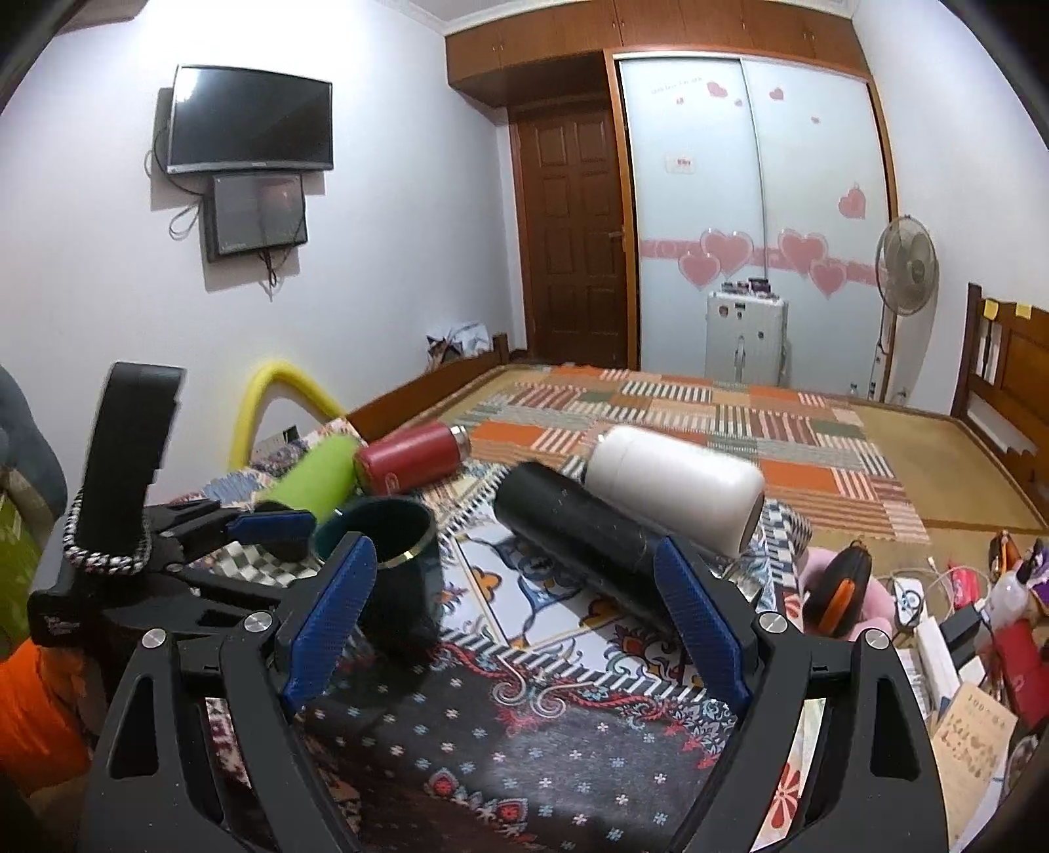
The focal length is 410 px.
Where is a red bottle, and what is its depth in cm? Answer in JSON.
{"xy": [406, 460], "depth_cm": 40.8}
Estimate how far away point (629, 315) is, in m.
2.067
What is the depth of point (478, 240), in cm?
246.9
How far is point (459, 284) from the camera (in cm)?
234.6
